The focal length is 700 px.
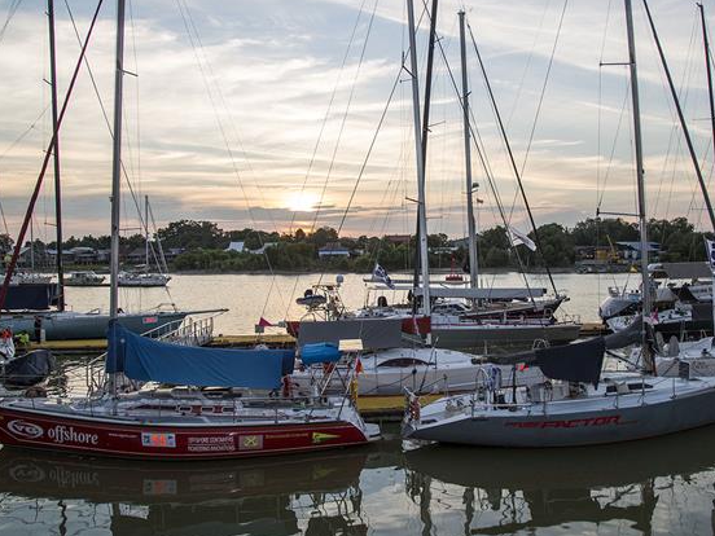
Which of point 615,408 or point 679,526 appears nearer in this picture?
point 679,526

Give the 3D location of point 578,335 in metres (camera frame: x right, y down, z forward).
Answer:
(10.90, 3.36, 34.10)

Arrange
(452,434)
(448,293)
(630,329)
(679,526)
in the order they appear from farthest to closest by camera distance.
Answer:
(448,293), (630,329), (452,434), (679,526)

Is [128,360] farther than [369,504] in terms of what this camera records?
Yes

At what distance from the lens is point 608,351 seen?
20.5 metres

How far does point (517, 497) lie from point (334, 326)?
30.0 ft

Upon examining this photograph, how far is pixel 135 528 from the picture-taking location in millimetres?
13948

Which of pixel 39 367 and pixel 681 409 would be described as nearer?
pixel 681 409

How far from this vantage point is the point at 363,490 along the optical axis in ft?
51.3

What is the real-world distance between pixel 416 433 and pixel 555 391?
3.86 metres

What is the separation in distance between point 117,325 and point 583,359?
1167cm

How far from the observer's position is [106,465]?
1722cm

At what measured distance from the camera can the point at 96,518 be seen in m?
14.4

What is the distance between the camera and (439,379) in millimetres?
21461

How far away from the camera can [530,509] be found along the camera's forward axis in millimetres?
14333

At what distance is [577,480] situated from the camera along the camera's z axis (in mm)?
15713

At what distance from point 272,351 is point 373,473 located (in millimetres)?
4120

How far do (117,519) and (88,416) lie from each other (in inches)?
139

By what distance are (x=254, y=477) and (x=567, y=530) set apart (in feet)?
23.4

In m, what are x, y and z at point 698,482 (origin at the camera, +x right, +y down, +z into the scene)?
(7.64, 4.79, 15.44)

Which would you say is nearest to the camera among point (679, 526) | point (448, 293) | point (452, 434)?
point (679, 526)

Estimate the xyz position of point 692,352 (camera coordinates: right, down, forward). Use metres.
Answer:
(11.22, 2.85, 23.01)

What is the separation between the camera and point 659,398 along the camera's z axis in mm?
17995
